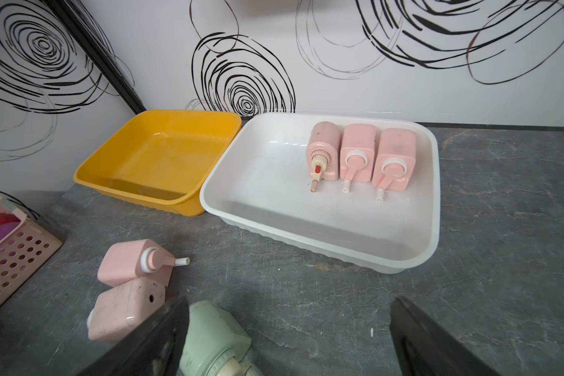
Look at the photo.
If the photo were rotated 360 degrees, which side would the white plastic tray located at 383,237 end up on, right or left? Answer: right
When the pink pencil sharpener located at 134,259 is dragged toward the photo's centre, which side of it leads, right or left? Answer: right
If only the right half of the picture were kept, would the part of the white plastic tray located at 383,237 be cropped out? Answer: no
